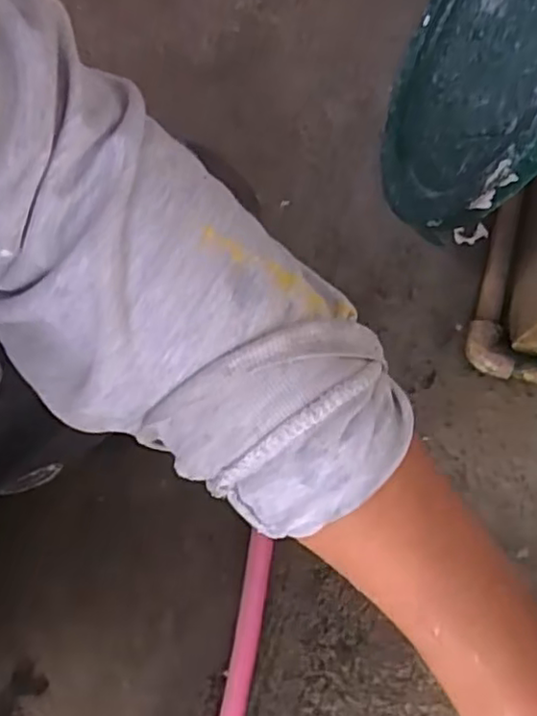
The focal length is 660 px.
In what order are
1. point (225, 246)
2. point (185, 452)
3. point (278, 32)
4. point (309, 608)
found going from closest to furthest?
point (225, 246) → point (185, 452) → point (309, 608) → point (278, 32)

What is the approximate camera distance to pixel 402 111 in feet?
1.919

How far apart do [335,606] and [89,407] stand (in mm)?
377

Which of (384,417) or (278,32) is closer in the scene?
(384,417)

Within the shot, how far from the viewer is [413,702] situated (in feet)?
1.695

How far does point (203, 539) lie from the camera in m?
0.553

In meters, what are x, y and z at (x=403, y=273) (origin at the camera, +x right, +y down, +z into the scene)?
(0.122, -0.076, 0.583)

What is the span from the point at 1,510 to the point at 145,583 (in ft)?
0.466

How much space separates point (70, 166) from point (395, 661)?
1.548ft

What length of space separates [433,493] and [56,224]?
14.8 cm

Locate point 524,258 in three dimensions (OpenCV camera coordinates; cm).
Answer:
(20.0, -7.8, 50.6)

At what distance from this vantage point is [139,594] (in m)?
0.555

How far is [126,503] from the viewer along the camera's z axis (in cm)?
56.7

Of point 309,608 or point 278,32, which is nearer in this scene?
point 309,608

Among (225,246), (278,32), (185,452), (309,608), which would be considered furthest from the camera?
(278,32)

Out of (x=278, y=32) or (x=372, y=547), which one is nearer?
(x=372, y=547)

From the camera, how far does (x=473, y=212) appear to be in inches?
16.99

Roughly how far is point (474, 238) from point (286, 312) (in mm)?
425

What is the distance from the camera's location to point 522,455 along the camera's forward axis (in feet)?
1.788

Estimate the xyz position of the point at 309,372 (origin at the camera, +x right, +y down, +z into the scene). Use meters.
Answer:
(0.014, 0.005, 0.212)

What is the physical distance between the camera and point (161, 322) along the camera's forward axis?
0.673 feet

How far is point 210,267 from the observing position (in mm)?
205

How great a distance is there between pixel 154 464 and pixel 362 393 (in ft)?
1.230
